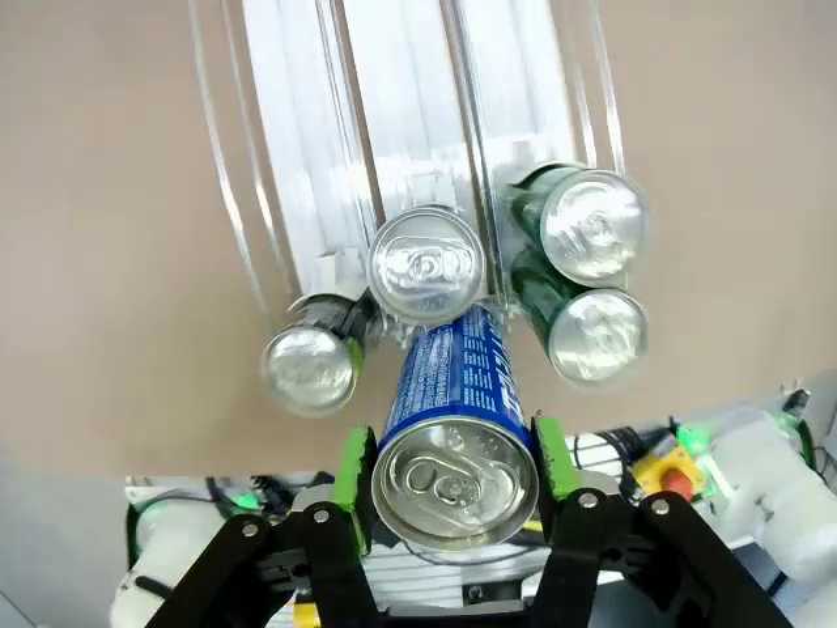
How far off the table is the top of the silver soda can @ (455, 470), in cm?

24.3 centimetres

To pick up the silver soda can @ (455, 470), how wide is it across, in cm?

4.2 centimetres

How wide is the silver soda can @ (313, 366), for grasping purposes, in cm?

4.7 centimetres

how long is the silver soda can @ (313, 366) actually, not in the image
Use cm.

7.2 centimetres

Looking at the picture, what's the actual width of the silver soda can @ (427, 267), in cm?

5.1 centimetres

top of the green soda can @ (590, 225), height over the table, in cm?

14.4 centimetres

